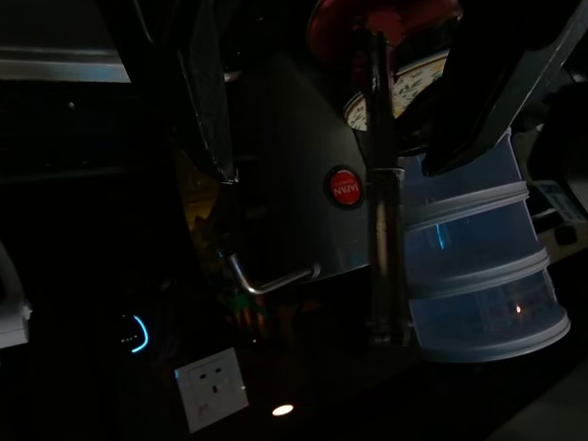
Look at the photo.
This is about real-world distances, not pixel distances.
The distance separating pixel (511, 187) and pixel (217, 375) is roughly 49.0 cm.
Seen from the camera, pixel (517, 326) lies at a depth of 52.3 cm.
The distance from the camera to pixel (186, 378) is 49.3 cm.
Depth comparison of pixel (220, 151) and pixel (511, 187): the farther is pixel (511, 187).
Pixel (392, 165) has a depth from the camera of 19.4 cm.
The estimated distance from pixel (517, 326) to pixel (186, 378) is 44.8 cm.
